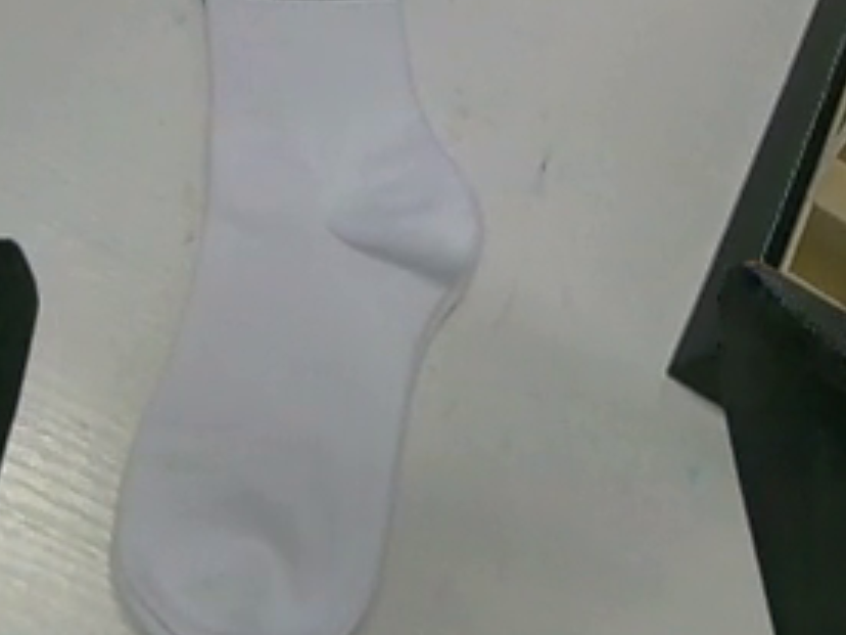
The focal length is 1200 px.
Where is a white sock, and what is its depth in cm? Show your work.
Position in the image: (344, 234)
Opposite edges: (197, 261), (458, 292)
Size in pixels = sqrt((458 - 197)^2 + (292 - 261)^2) = 263 px
True size: about 8.8 cm
Distance from the camera = focal length * true size / size in pixels = 1200 * 8.8 / 263 = 40.2 cm
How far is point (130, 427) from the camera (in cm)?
36.3
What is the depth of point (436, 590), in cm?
37.2
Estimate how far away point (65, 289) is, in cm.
37.4
